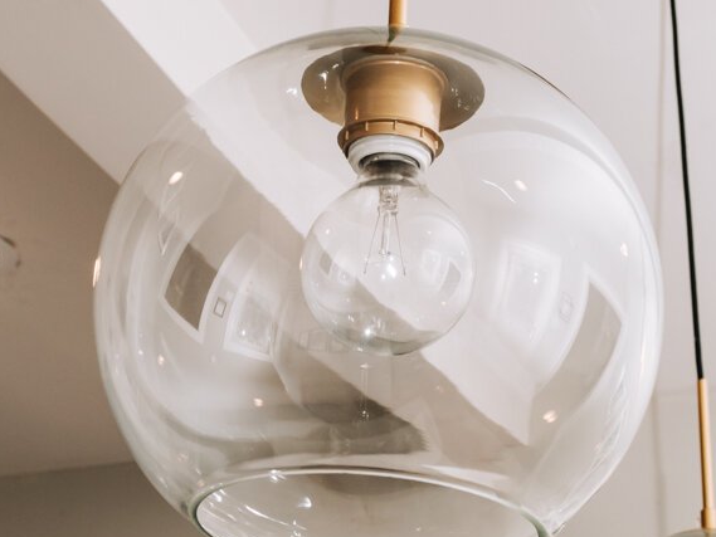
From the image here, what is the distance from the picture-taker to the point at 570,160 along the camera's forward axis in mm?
563

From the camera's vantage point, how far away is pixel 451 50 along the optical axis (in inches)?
22.6

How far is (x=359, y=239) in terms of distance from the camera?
0.52m

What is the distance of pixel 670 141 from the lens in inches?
70.6

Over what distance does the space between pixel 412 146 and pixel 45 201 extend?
1475 millimetres

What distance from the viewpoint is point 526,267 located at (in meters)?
0.53

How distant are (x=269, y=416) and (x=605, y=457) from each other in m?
0.13

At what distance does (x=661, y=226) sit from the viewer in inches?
75.1

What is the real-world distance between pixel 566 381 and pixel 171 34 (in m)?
0.98

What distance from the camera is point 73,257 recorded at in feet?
6.85

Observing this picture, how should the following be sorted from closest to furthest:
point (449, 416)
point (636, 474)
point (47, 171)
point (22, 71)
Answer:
point (449, 416) < point (22, 71) < point (47, 171) < point (636, 474)

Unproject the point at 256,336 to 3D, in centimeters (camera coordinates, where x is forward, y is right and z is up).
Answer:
(53, -3, -2)

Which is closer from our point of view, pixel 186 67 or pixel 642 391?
pixel 642 391

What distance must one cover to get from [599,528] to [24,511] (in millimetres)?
1037

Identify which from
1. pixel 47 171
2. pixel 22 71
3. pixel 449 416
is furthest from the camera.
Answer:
pixel 47 171

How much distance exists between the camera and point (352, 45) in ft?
1.88

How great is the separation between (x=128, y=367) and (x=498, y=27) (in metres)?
1.12

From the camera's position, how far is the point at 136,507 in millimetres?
2674

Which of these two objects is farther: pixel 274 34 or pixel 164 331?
pixel 274 34

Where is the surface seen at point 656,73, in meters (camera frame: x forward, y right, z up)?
(1.67, 0.31, 0.20)

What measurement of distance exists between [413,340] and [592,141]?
0.11 meters

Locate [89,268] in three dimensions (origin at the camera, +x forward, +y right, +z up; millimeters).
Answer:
(2136, -362, 0)
